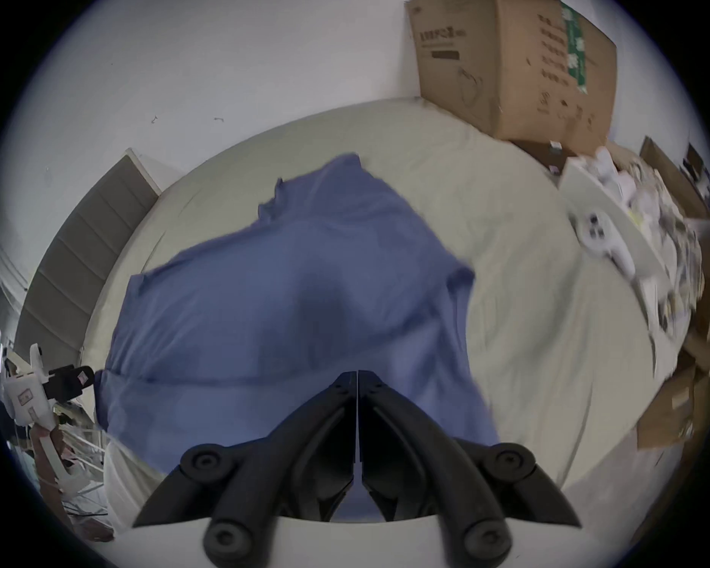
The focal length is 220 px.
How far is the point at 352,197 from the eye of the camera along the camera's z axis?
0.962 ft

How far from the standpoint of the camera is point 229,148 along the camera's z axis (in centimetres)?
77.9

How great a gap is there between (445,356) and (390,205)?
0.643 feet

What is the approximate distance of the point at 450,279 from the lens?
0.677 feet

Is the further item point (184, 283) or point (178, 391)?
point (184, 283)

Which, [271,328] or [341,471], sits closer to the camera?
[341,471]

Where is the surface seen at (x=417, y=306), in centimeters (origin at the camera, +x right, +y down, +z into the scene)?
(6.0, 2.1, 20.0)

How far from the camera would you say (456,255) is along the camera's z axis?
0.733 feet

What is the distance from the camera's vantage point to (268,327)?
226 millimetres

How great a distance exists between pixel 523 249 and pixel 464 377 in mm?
174

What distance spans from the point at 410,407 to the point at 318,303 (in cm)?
16.9

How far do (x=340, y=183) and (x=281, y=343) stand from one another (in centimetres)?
25.2

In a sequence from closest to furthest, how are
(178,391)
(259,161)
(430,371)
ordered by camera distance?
(430,371) < (178,391) < (259,161)

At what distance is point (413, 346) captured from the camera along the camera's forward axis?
178 mm

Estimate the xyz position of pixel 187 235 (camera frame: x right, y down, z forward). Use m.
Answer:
(-0.381, -0.111, 0.387)

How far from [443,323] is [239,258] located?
280 millimetres

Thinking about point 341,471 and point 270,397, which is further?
point 270,397

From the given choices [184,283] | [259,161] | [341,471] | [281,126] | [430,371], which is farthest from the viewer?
[281,126]

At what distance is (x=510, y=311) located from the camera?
0.580ft

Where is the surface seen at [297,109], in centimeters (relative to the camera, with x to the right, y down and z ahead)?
(-25.3, -77.1, 72.6)

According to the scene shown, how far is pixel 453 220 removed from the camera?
251mm

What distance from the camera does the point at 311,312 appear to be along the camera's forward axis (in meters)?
0.224

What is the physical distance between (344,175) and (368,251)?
0.172 metres
